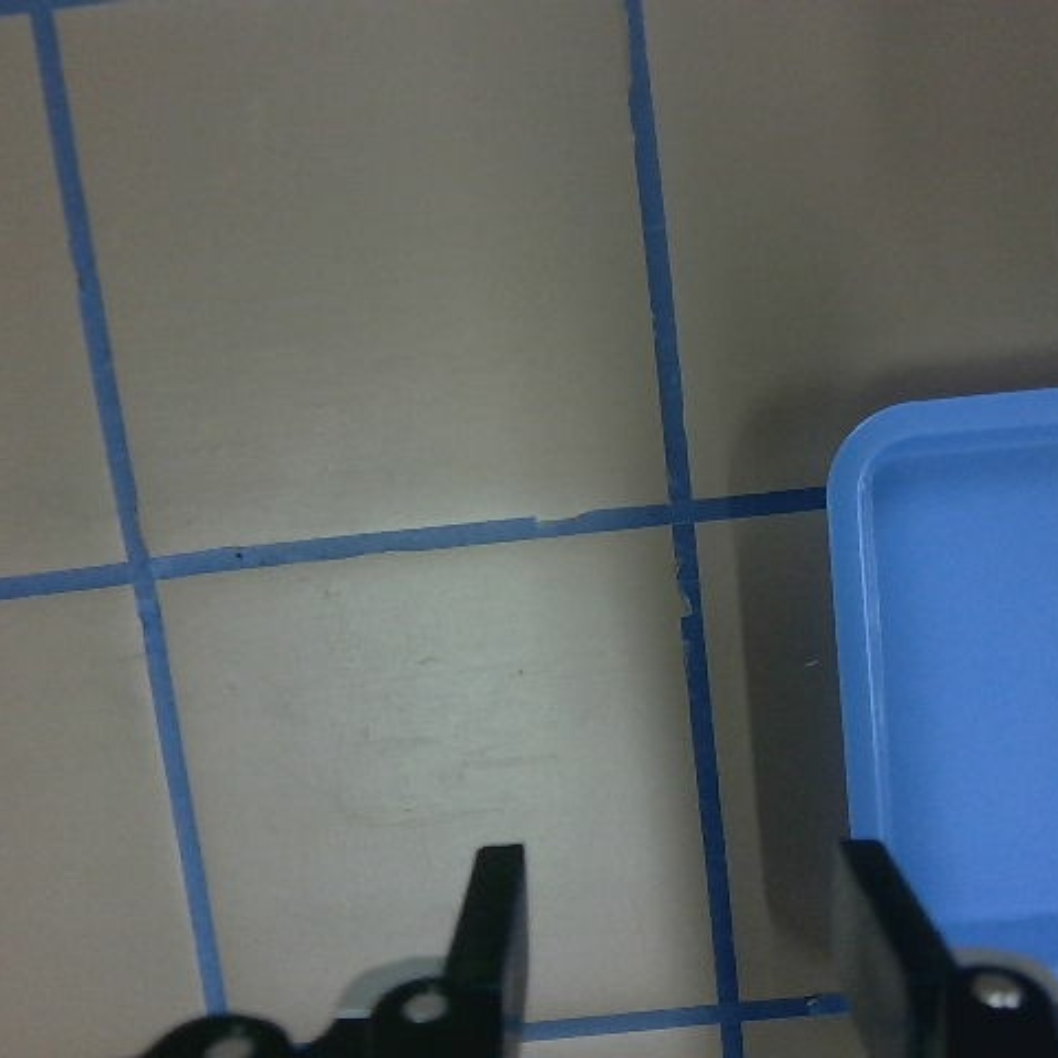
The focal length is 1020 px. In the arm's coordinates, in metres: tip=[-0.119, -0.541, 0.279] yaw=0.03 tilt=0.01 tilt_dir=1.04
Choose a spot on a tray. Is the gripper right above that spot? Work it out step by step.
Tray: at (1041, 545)
Going straight down, the gripper lands at: (627, 596)
Error right in the picture ≈ 0.182 m
Error up in the picture ≈ 0.019 m
Picture right, in the arm's axes = (cos(yaw), sin(yaw)) = (cos(0.03), sin(0.03)) = (1.000, 0.030)
Picture up, in the arm's axes = (-sin(yaw), cos(yaw)) = (-0.030, 1.000)
Move = error right × picture right + error up × picture up = 0.182 × (1.000, 0.030) + 0.019 × (-0.030, 1.000) = (0.181, 0.024) m
Goal = tip + move = (-0.119, -0.541) + (0.181, 0.024) = (0.062, -0.517) m
Length of the move = √(0.181² + 0.024²) = 0.183 m
Lined up (within 0.02 m)? 0.183 ≥ 0.02, so no
